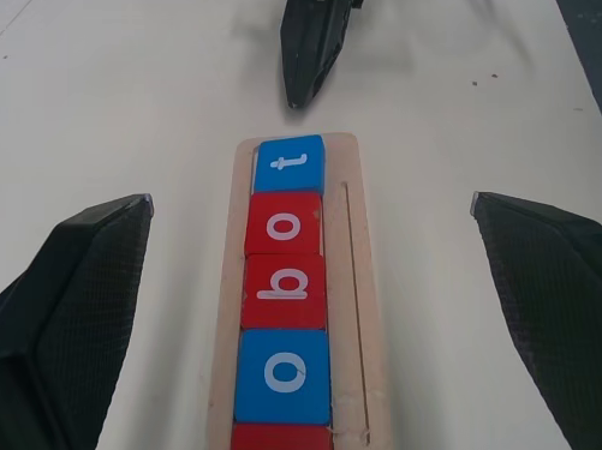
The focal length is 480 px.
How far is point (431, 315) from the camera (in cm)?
18.6
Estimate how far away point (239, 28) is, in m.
0.327
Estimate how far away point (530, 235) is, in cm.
8.4
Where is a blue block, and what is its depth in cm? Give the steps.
Pixel: (281, 387)
Endpoints: (282, 330), (282, 423)
Size in the image = 423 − 330 = 93 px
Physical size ≈ 2.4 cm
Depth = focal length × physical size / size in the image = 480 × 2.4 / 93 = 12.4 cm
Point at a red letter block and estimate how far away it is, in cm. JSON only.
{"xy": [246, 435], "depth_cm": 12.2}
